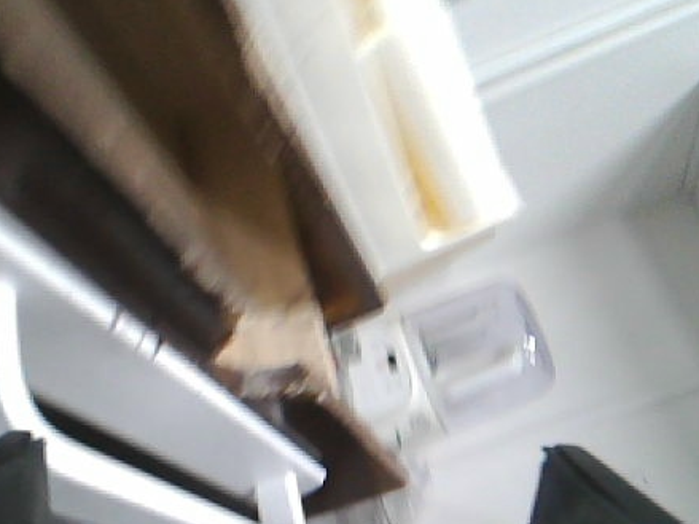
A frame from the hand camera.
distance between point (421, 430) and the white handle near (109, 400) ... 119.2 cm
viewer distance to the white handle near (109, 400) ... 19.3 cm
estimated 3D distance, point (246, 405) to point (187, 470) ... 3.7 cm
point (421, 430) depth estimate ... 134.4 cm
point (117, 395) depth value ... 19.3 cm
farther target (point (336, 217), point (644, 142)) ... point (644, 142)
point (440, 340) z-depth ... 144.5 cm
point (336, 217) / point (644, 142) distance ... 124.9 cm
